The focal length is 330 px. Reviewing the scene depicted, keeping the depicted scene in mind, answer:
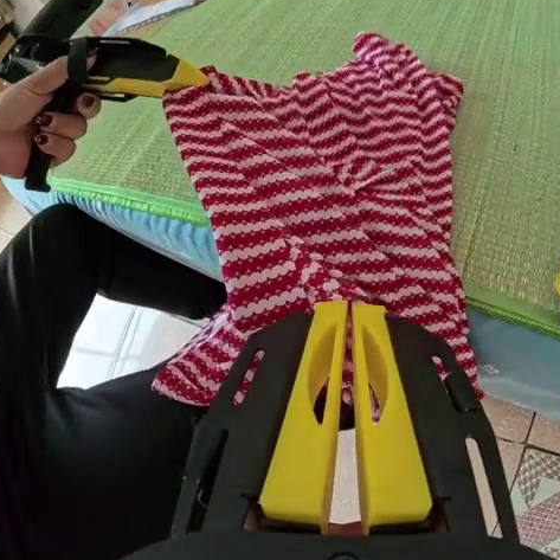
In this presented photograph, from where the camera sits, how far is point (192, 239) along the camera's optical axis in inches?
16.83

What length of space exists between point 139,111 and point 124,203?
228 millimetres

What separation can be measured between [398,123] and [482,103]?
134 millimetres

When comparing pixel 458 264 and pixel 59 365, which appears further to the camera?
pixel 59 365

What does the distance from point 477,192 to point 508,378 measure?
205 mm

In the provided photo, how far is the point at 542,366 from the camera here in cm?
25.1

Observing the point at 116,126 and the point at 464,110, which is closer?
the point at 464,110

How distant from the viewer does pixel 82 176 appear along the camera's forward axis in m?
0.56

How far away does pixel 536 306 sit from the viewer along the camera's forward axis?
0.24 m

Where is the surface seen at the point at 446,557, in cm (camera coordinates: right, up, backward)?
(2.5, -4.5, -3.8)

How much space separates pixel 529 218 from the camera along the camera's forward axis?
27.0 cm

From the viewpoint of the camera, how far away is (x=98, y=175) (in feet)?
1.77

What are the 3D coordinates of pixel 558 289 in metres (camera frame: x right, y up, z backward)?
(0.224, -0.002, -0.209)

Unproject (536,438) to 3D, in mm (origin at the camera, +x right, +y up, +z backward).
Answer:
(629, -391, -601)

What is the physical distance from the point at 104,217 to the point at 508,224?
0.58m

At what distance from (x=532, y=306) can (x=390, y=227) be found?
0.15m

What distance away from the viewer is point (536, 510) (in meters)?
0.53

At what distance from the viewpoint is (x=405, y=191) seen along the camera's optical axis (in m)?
0.30

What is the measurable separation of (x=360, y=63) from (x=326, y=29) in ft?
0.63

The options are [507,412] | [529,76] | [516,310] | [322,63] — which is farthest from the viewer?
[507,412]

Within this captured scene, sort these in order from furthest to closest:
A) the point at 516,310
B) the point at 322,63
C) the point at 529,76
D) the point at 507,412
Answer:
the point at 507,412
the point at 322,63
the point at 529,76
the point at 516,310

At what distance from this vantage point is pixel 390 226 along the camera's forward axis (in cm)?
27.5

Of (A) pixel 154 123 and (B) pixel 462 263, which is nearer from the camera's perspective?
(B) pixel 462 263
